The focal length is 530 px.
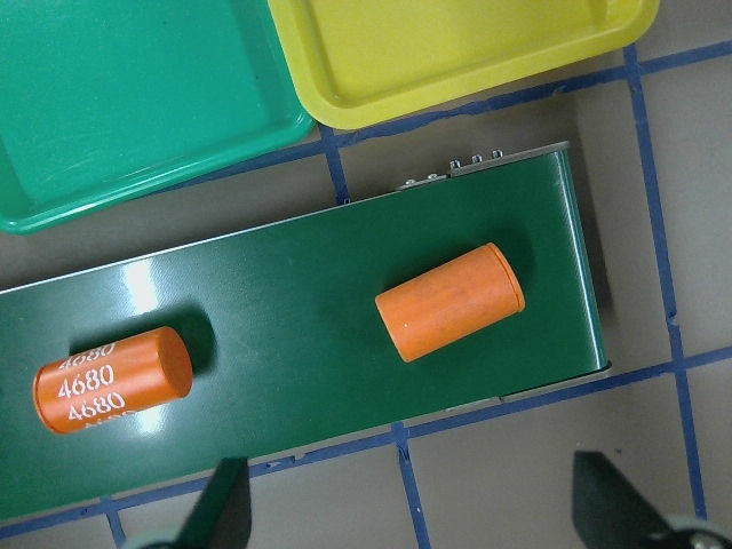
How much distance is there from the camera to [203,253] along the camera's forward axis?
0.338 metres

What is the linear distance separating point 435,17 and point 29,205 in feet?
1.071

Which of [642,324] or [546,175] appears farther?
[642,324]

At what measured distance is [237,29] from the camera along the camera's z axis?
38.0 centimetres

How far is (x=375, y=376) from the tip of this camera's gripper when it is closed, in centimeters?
19.5

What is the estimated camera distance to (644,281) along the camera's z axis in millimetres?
423

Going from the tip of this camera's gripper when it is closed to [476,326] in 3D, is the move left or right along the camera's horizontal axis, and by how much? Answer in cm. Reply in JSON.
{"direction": "right", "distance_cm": 5.5}

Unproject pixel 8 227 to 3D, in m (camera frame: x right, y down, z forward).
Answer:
(-0.252, -0.033, 0.372)

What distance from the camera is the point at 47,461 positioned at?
14.08 inches

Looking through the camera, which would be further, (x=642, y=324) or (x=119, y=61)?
(x=642, y=324)

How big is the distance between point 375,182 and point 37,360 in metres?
0.262

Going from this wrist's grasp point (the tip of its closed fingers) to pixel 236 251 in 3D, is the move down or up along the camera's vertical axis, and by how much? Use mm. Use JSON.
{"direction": "up", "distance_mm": 73}

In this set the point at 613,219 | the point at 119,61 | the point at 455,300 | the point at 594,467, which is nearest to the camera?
the point at 594,467

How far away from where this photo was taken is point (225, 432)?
357 mm

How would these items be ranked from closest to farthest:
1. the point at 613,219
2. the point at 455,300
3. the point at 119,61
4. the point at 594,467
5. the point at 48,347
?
the point at 594,467, the point at 455,300, the point at 48,347, the point at 119,61, the point at 613,219

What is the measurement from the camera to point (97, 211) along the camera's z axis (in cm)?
37.5

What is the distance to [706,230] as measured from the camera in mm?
420

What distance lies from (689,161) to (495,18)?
186mm

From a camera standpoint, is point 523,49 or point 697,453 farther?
point 697,453

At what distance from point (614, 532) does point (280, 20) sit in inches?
13.59

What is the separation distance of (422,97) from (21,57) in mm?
288

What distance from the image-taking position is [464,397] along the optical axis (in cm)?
35.9

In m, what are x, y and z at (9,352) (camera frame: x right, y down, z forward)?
(-0.235, 0.051, 0.347)

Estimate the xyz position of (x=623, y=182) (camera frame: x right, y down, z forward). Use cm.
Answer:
(19.7, -7.1, 41.1)

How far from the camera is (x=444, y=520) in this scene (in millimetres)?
447

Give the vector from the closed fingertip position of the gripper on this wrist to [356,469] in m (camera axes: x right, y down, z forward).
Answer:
(-0.022, 0.102, 0.276)
